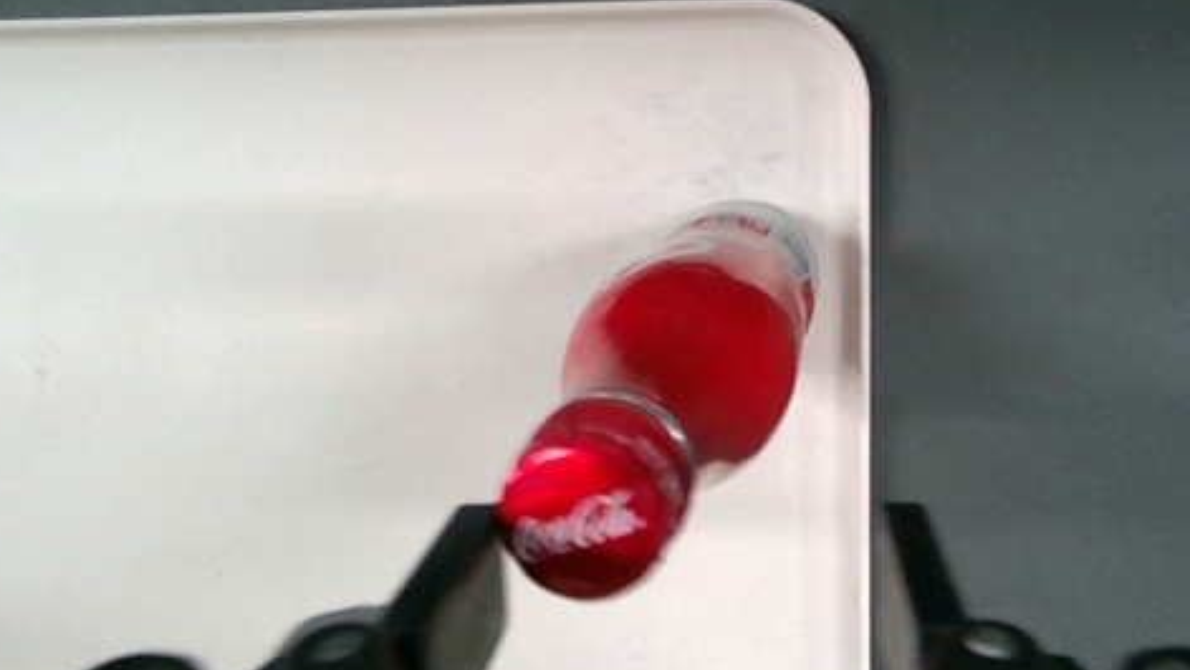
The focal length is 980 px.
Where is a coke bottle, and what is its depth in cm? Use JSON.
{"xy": [685, 345], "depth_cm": 19.4}
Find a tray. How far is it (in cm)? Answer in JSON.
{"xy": [258, 269], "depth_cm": 34.4}
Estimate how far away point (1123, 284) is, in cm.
31.5
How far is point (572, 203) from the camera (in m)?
0.33
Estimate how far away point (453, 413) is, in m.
0.34
